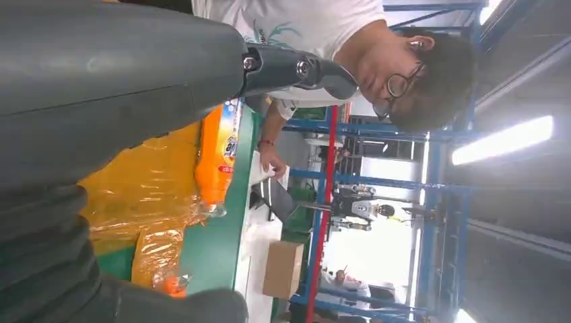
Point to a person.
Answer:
(377,60)

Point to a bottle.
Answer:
(217, 158)

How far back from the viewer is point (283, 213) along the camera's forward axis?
1002 mm

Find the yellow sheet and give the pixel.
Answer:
(145, 195)

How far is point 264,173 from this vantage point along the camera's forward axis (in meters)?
1.038
